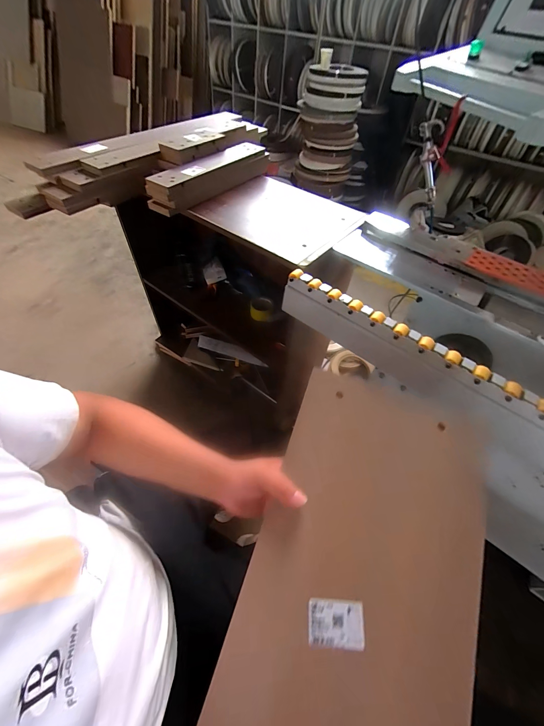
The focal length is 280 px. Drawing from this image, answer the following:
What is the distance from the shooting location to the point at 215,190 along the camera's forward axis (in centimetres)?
80.0

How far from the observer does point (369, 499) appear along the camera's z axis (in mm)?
529

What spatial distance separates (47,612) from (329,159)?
2.81 meters

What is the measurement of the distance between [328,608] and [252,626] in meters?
0.18

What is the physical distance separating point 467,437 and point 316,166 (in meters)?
2.56

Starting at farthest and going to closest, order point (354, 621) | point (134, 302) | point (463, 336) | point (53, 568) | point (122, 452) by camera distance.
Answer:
point (134, 302)
point (463, 336)
point (122, 452)
point (354, 621)
point (53, 568)

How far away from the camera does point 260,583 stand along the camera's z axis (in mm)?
469

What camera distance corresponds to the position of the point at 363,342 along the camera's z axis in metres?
0.57

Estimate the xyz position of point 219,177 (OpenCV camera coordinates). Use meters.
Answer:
(-0.149, -0.531, 0.799)

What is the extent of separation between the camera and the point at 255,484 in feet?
1.21

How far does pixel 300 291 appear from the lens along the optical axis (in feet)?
2.02

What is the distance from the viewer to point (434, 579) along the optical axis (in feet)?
1.40

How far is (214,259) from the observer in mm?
1194

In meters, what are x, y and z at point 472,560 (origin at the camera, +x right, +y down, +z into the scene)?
(0.308, 0.302, 0.428)

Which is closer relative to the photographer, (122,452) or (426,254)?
(122,452)

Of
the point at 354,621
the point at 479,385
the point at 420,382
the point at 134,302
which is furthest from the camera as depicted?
the point at 134,302

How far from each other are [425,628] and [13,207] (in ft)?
3.80

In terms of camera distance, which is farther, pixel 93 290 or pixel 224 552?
pixel 93 290

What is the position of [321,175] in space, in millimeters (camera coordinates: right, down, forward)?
(416, -1585, 2361)

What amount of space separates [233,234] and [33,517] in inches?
25.92

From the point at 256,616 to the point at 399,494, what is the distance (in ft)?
1.02

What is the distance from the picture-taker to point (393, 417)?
0.55 m

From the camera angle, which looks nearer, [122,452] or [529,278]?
[122,452]
